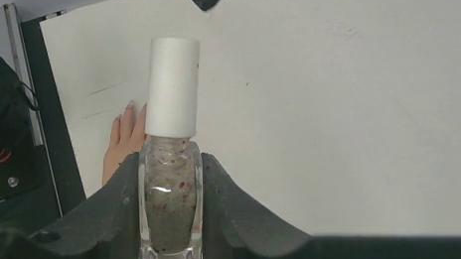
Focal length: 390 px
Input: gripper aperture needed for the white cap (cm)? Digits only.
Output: 1.5
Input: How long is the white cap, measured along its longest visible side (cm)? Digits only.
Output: 3.1
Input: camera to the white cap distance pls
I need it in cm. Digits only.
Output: 12.1
